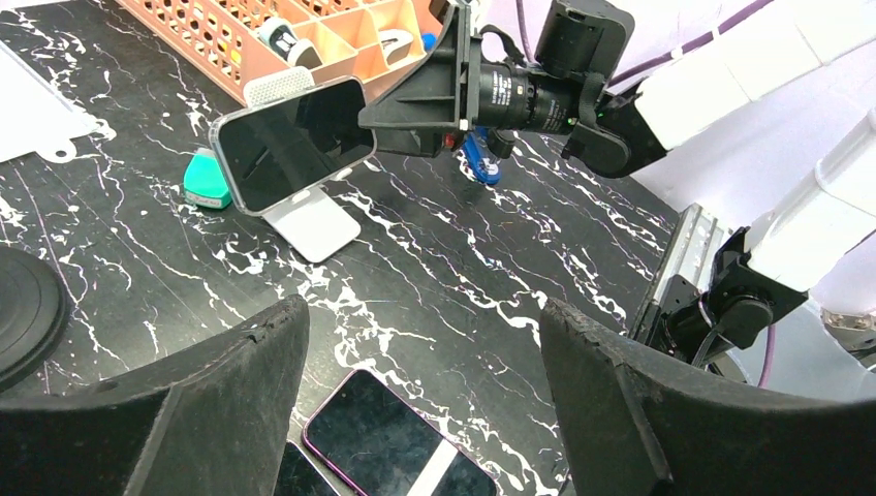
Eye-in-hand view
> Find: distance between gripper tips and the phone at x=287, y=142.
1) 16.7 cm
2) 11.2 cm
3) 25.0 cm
3
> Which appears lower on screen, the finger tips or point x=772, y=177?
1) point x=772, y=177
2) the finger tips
2
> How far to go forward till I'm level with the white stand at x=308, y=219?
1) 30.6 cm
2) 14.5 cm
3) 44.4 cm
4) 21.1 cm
4
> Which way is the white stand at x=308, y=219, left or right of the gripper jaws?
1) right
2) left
2
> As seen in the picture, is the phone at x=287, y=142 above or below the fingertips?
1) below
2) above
2
